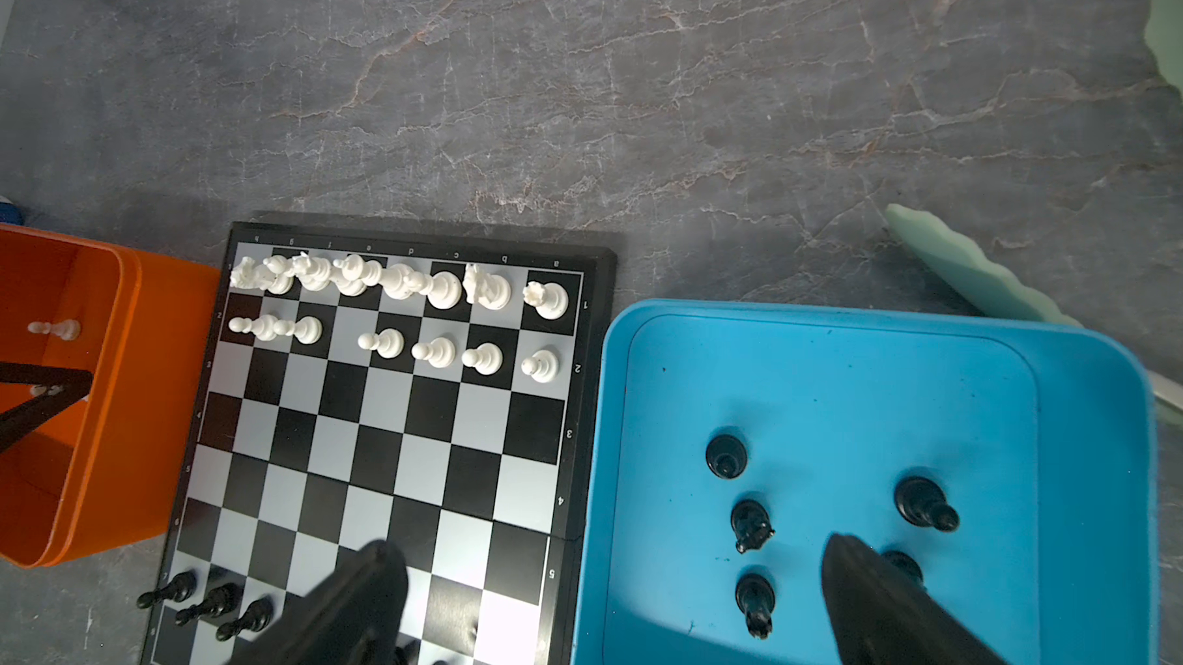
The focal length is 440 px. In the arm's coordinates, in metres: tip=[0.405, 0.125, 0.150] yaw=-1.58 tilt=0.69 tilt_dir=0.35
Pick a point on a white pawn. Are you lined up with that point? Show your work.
White pawn: pixel (440, 351)
Going straight down, the gripper lands at: (679, 460)
Gap right in the image: about -0.125 m
Gap up in the image: about 0.053 m
Image right, in the arm's axes = (cos(yaw), sin(yaw)) = (cos(-1.58), sin(-1.58)) = (-0.009, -1.000)
Image up, in the arm's axes = (-sin(yaw), cos(yaw)) = (1.000, -0.009)
Move = gap right * image right + gap up * image up = -0.125 * (-0.009, -1.000) + 0.053 * (1.000, -0.009) = (0.054, 0.125) m
New position = tip + move = (0.405, 0.125) + (0.054, 0.125) = (0.459, 0.250) m
Length of the move = sqrt(0.054^2 + 0.125^2) = 0.136 m
Lined up (within 0.02 m)? 0.136 >= 0.02, so no
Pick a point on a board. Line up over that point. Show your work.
Board: pixel (345, 446)
Going straight down, the gripper lands at: (679, 460)
Gap right in the image: about -0.194 m
Gap up in the image: about 0.002 m
Image right, in the arm's axes = (cos(yaw), sin(yaw)) = (cos(-1.58), sin(-1.58)) = (-0.009, -1.000)
Image up, in the arm's axes = (-sin(yaw), cos(yaw)) = (1.000, -0.009)
Move = gap right * image right + gap up * image up = -0.194 * (-0.009, -1.000) + 0.002 * (1.000, -0.009) = (0.004, 0.194) m
New position = tip + move = (0.405, 0.125) + (0.004, 0.194) = (0.409, 0.319) m
Length of the move = sqrt(0.004^2 + 0.194^2) = 0.194 m
Lined up already (within 0.02 m)? 0.194 >= 0.02, so no
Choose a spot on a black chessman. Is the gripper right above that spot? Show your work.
Black chessman: pixel (180, 587)
Going straight down, the gripper lands at: (679, 460)
Gap right in the image: about -0.305 m
Gap up in the image: about -0.079 m
Image right, in the arm's axes = (cos(yaw), sin(yaw)) = (cos(-1.58), sin(-1.58)) = (-0.009, -1.000)
Image up, in the arm's axes = (-sin(yaw), cos(yaw)) = (1.000, -0.009)
Move = gap right * image right + gap up * image up = -0.305 * (-0.009, -1.000) + (-0.079) * (1.000, -0.009) = (-0.076, 0.306) m
New position = tip + move = (0.405, 0.125) + (-0.076, 0.306) = (0.329, 0.431) m
Length of the move = sqrt((-0.076)^2 + 0.306^2) = 0.315 m
Lined up (within 0.02 m)? 0.315 >= 0.02, so no
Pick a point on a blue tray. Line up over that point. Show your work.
Blue tray: pixel (857, 400)
Going straight down, the gripper lands at: (679, 460)
Gap right in the image: about 0.084 m
Gap up in the image: about 0.028 m
Image right, in the arm's axes = (cos(yaw), sin(yaw)) = (cos(-1.58), sin(-1.58)) = (-0.009, -1.000)
Image up, in the arm's axes = (-sin(yaw), cos(yaw)) = (1.000, -0.009)
Move = gap right * image right + gap up * image up = 0.084 * (-0.009, -1.000) + 0.028 * (1.000, -0.009) = (0.027, -0.084) m
New position = tip + move = (0.405, 0.125) + (0.027, -0.084) = (0.432, 0.041) m
Length of the move = sqrt(0.027^2 + (-0.084)^2) = 0.088 m
Lined up already (within 0.02 m)? 0.088 >= 0.02, so no
